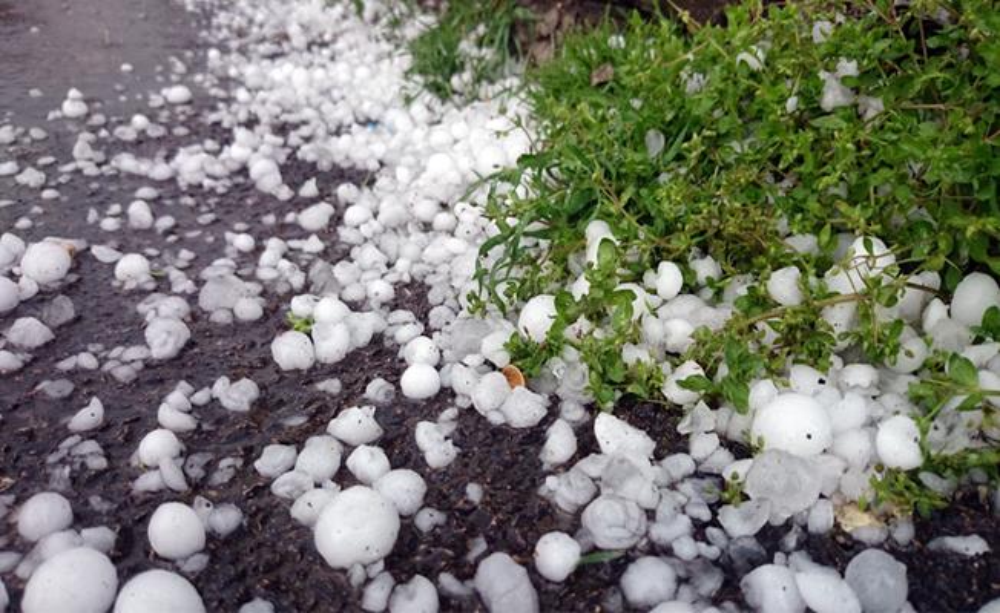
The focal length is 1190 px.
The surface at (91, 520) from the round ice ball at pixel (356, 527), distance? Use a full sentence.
The distance of the surface at (91, 520) from the round ice ball at pixel (356, 527) is about 0.072 m.
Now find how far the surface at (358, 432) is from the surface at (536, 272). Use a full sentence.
The real-world distance between the surface at (536, 272) and the surface at (358, 432) is approximately 0.083 m.
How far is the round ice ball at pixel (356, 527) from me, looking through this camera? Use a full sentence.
In camera coordinates, the round ice ball at pixel (356, 527) has a depth of 0.302 m.
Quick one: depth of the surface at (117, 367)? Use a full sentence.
The distance between the lens and the surface at (117, 367) is 0.369 m.
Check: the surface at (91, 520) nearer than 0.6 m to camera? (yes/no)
Yes.
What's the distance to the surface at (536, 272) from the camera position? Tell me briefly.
The scene depth at the surface at (536, 272) is 0.386 m.
